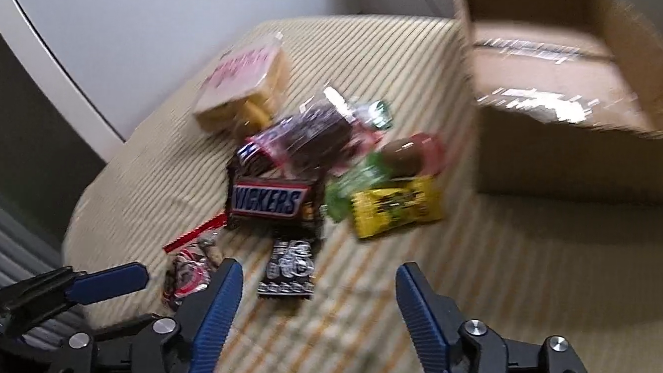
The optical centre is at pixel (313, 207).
Q1. in camera coordinates (x right, y down, z forward), what is the position of the small dark wrapper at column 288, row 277? use metres.
A1. (-0.014, 0.046, 0.153)

Q2. If the camera's axes are x right, y down, z forward, what are the coordinates of the yellow candy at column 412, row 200 relative to the camera, in metres?
A2. (0.053, 0.007, 0.162)

